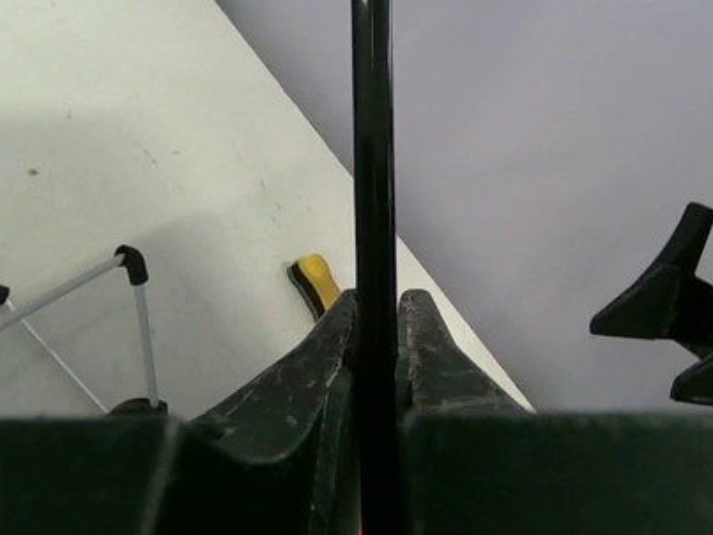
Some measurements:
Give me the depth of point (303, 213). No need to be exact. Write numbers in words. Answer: Seventy-two centimetres.
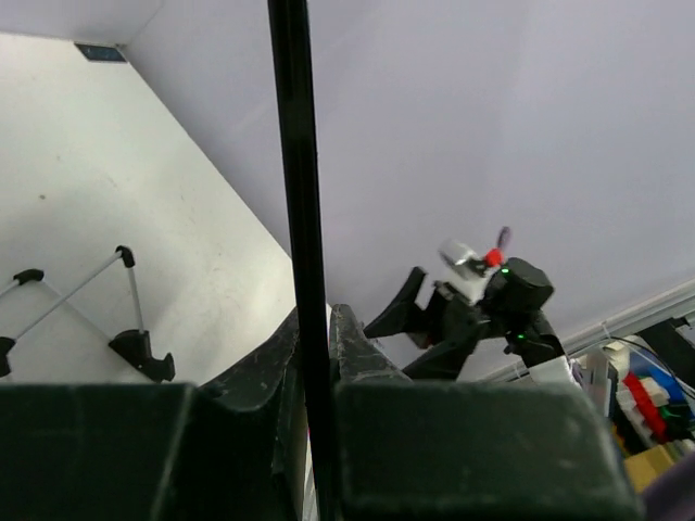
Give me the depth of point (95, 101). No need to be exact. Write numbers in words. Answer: Sixty-three centimetres.
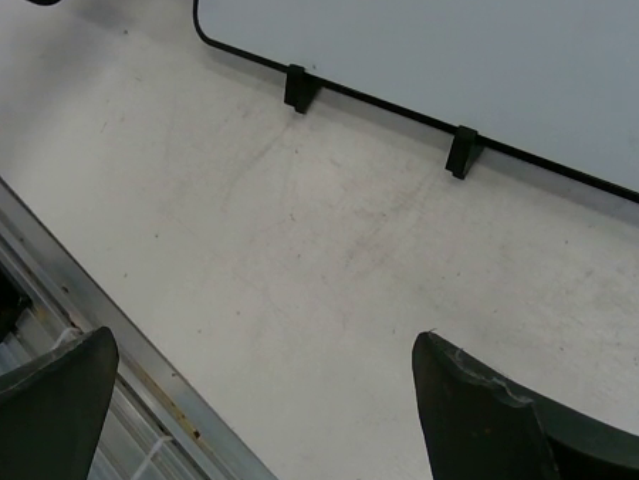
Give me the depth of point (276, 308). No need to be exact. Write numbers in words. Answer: Forty-three centimetres.
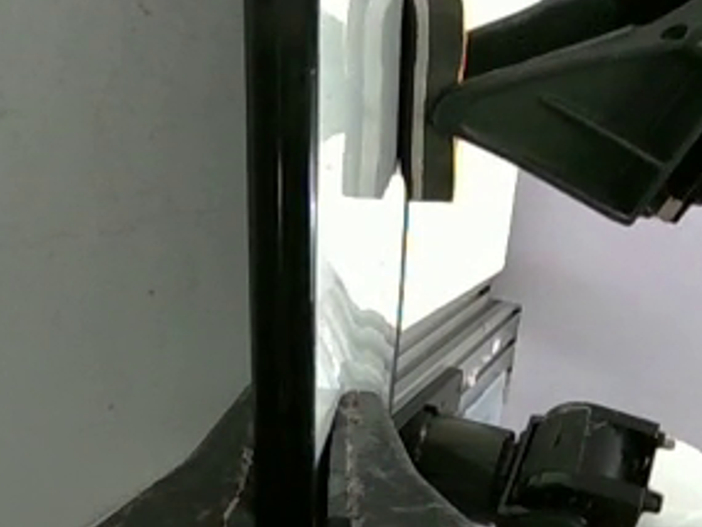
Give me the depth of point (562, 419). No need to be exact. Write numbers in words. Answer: Fifty-seven centimetres.
